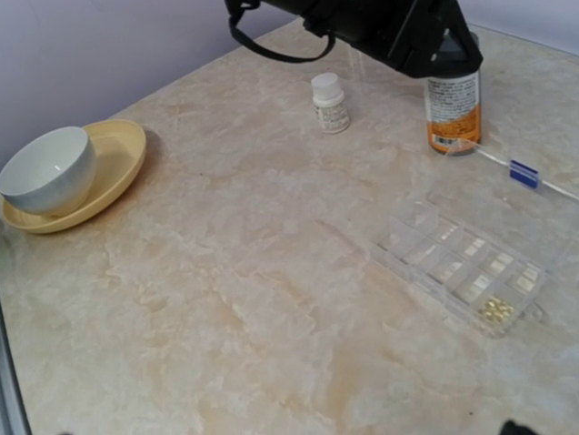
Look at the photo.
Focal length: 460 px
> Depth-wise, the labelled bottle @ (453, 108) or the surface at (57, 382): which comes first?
the surface at (57, 382)
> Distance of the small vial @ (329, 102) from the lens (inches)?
18.7 in
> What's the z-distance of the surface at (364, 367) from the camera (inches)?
11.9 in
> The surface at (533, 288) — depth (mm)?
313 mm
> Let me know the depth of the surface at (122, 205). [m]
0.496 m
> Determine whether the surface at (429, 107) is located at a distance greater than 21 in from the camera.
no
